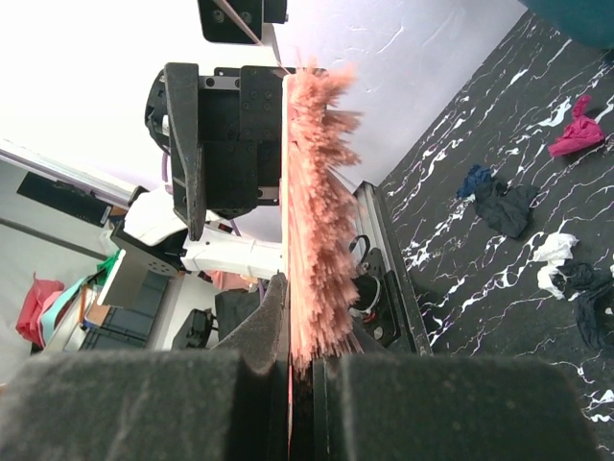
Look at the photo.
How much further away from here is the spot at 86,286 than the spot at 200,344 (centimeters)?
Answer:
34.6 cm
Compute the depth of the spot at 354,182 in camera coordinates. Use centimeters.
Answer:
86.6 cm
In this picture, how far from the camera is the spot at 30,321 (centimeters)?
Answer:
225.7 cm
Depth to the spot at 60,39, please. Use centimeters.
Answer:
62.9 cm
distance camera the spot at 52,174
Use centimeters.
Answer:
78.6 cm
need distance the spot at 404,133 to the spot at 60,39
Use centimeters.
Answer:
64.7 cm
